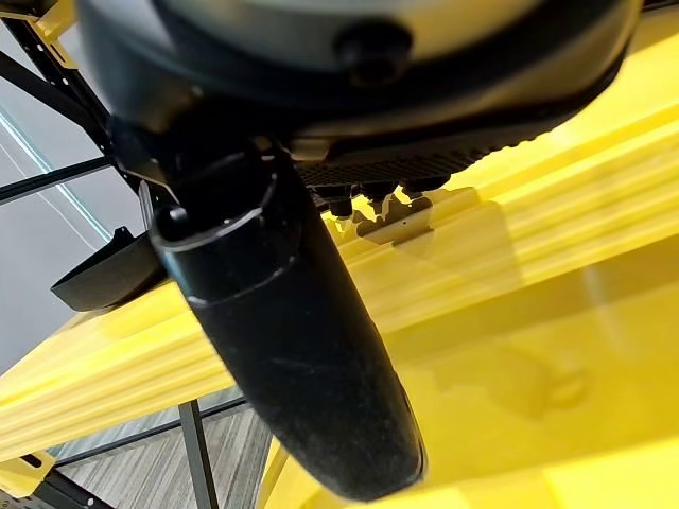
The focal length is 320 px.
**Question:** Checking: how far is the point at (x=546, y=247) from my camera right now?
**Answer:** 11.6 cm

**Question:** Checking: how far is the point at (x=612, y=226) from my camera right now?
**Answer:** 11.1 cm

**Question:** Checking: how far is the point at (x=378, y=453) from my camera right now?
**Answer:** 7.8 cm

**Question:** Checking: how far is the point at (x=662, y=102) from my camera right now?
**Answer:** 11.0 cm

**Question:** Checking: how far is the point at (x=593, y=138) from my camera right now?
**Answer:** 11.2 cm

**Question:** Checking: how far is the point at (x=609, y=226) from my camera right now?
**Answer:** 11.1 cm

